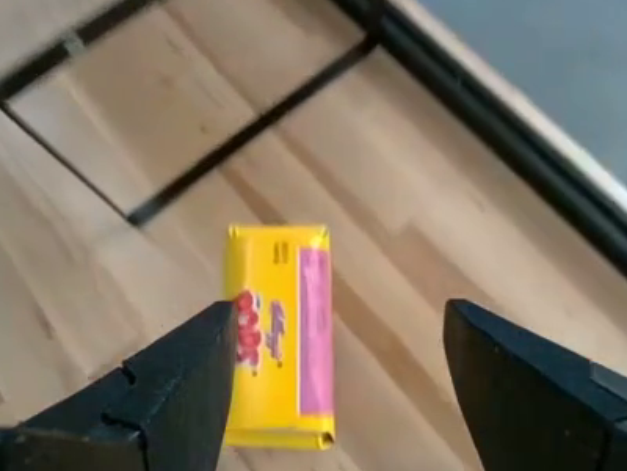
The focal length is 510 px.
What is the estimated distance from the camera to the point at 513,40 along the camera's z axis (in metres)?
1.341

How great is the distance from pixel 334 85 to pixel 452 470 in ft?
0.798

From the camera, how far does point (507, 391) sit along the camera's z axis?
0.080 meters

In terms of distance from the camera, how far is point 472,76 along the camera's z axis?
32.0 cm

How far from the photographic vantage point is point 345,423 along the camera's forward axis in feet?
0.913

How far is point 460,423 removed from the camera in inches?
10.91

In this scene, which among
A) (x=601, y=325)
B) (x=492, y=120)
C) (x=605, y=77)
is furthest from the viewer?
(x=605, y=77)

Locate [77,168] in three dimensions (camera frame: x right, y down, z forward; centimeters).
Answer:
(-15.5, -4.4, 32.9)

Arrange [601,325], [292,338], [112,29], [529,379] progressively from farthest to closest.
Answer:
[601,325], [112,29], [292,338], [529,379]

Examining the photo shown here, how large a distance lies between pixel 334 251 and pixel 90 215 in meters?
0.157

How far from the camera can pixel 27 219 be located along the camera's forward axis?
31.8 centimetres

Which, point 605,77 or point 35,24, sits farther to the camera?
point 605,77

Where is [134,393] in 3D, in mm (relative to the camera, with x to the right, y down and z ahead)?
(-24, 21, 66)

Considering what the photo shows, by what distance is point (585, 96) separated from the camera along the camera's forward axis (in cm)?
128.2

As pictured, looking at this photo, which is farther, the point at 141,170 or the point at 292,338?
the point at 141,170

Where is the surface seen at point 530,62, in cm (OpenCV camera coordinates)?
(55.7, -44.6, 131.8)

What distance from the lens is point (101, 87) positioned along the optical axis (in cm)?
34.7

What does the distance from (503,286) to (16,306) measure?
29.1 cm

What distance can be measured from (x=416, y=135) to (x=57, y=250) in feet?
0.782

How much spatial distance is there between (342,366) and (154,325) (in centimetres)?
11.2

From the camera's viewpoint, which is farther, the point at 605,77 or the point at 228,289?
the point at 605,77

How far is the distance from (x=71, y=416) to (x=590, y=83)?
4.874 feet

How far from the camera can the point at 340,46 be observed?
35.2 centimetres
